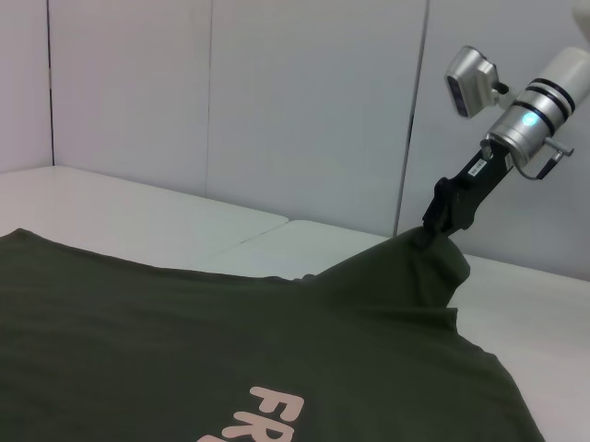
Input: Could you check if pixel (183, 147) is closer to the camera than 2 metres?
a) Yes
b) No
Output: a
Input: Distance of pixel (514, 390) from the lens?
a) 0.326 metres
b) 0.702 metres
c) 1.030 metres
d) 0.478 metres
Output: d
Input: Length of the straight line joining pixel (214, 297) and pixel (572, 344)?
a) 0.382 metres
b) 0.265 metres
Output: a
Input: Let me know the depth of pixel (429, 43).
a) 0.808 metres
b) 1.157 metres
Output: a
